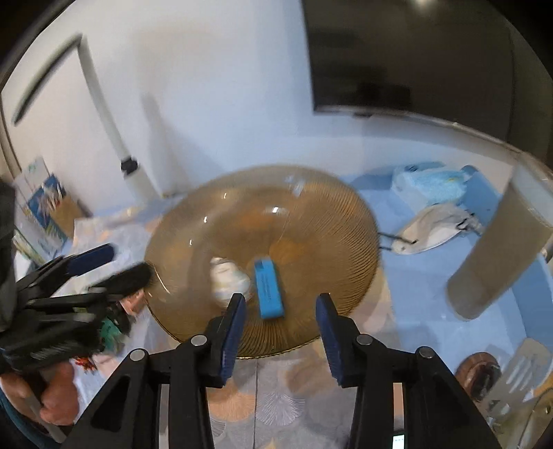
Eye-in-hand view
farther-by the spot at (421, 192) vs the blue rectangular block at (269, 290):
4.9 cm.
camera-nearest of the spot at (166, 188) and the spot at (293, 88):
The spot at (293, 88).
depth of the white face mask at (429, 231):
26.1 cm.
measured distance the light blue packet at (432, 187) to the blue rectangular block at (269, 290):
31.7 cm.
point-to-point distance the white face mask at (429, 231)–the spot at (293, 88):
31.3 cm.
